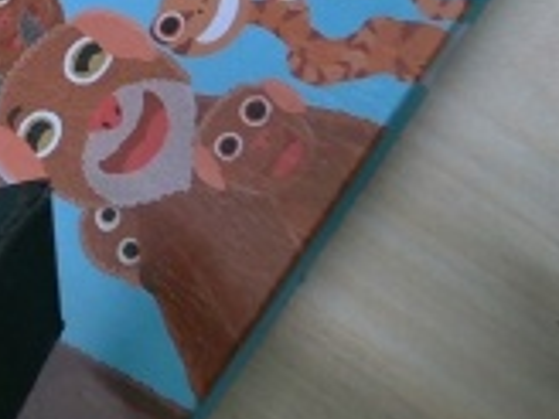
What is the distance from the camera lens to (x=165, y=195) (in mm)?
117

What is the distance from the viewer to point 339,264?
12.3 centimetres

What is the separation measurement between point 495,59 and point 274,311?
2.26 inches

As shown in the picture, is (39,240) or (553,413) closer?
(39,240)

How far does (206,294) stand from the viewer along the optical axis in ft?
0.369

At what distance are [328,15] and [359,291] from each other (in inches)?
1.77

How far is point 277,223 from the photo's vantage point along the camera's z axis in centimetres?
11.3

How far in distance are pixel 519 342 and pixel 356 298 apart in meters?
0.026

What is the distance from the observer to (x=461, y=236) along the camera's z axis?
0.122 metres

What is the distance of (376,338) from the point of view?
0.120 m

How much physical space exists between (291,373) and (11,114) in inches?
2.52

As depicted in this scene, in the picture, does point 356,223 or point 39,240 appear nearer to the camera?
point 39,240

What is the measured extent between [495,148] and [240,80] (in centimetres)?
4.4

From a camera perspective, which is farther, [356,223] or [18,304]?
[356,223]

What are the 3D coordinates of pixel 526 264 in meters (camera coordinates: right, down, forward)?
(0.039, 0.009, 0.119)

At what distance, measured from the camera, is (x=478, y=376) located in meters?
0.116

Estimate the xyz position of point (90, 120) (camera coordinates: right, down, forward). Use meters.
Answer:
(-0.032, -0.015, 0.122)

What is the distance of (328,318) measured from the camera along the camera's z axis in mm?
122

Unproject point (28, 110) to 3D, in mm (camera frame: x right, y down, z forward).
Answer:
(-43, -17, 125)

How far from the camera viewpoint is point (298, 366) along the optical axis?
12.0 centimetres
